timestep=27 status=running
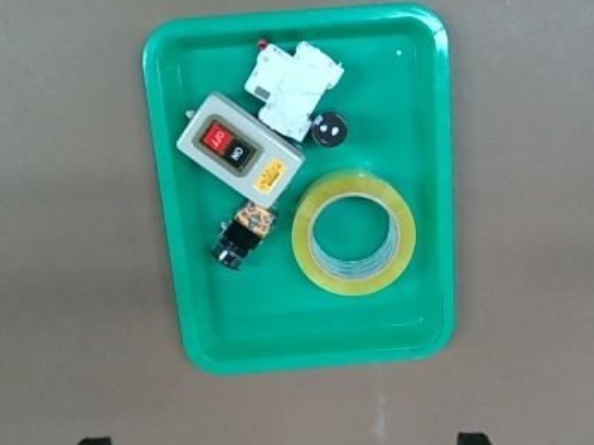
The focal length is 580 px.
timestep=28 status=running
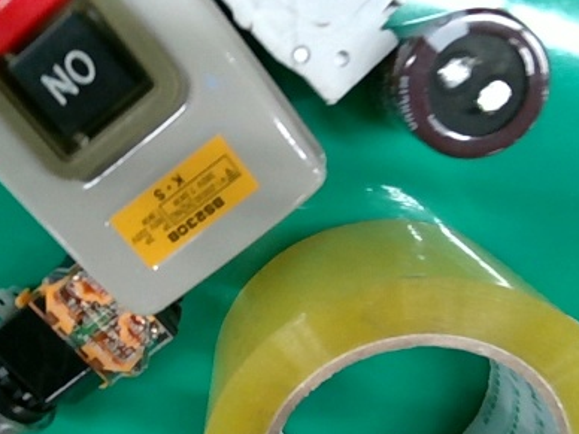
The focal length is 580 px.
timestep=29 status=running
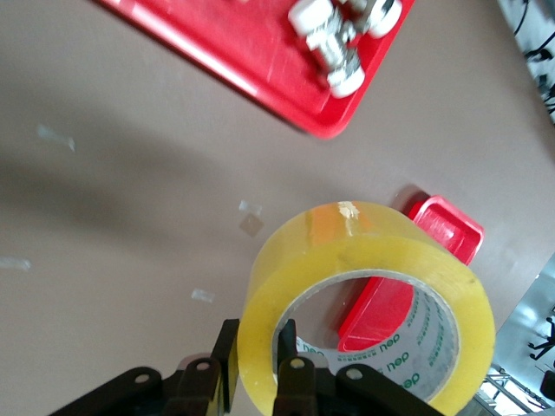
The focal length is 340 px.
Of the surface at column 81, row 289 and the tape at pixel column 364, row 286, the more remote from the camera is the tape at pixel column 364, row 286.
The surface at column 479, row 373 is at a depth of one hundred forty-four millimetres.
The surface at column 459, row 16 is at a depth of four hundred sixty-four millimetres.
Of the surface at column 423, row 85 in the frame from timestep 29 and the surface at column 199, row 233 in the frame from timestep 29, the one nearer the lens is the surface at column 199, row 233 in the frame from timestep 29.
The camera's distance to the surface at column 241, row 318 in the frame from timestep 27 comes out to five hundred eighty-six millimetres.
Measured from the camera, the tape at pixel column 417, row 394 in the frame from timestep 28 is one hundred ninety-seven millimetres away.
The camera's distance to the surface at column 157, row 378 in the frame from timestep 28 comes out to one hundred eighty-seven millimetres.
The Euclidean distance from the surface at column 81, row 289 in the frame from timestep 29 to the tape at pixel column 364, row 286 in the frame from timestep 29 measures four hundred thirty-three millimetres.
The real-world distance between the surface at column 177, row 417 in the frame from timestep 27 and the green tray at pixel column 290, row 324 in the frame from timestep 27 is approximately one hundred sixty-one millimetres.
